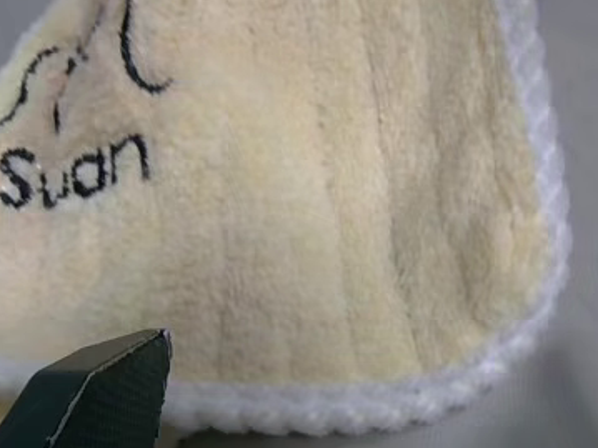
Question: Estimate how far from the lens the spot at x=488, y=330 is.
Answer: About 11.8 cm.

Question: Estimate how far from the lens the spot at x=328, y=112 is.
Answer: About 13.5 cm.

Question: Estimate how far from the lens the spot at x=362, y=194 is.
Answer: About 12.8 cm.

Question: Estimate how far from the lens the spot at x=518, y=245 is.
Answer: About 11.7 cm.

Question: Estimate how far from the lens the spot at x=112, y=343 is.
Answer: About 9.1 cm.

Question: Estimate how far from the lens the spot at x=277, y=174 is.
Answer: About 12.7 cm.

